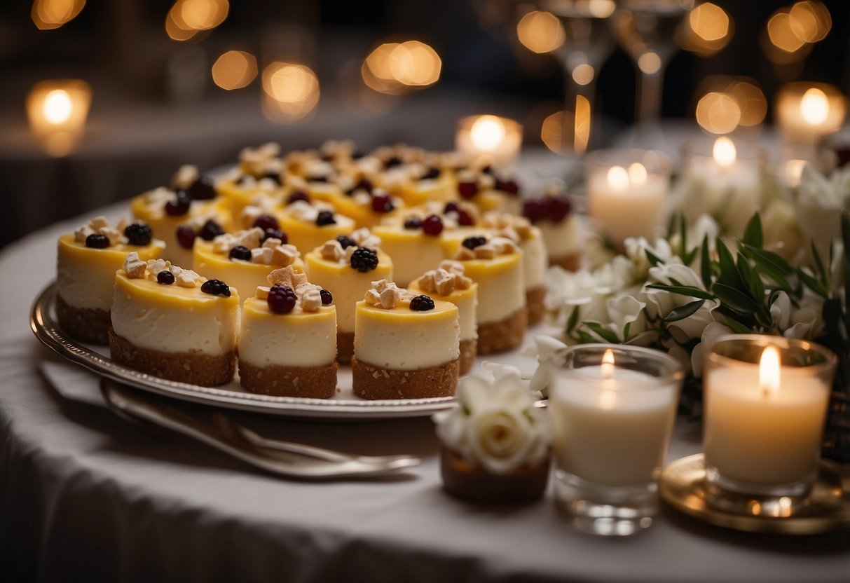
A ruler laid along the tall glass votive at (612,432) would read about nine centimetres.
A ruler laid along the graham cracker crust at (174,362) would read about seven centimetres.
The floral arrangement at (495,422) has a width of five centimetres.
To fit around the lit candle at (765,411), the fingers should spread seven centimetres.
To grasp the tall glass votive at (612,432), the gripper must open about five centimetres.
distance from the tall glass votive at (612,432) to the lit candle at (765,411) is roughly seven centimetres
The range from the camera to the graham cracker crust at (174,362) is eighty-four centimetres.
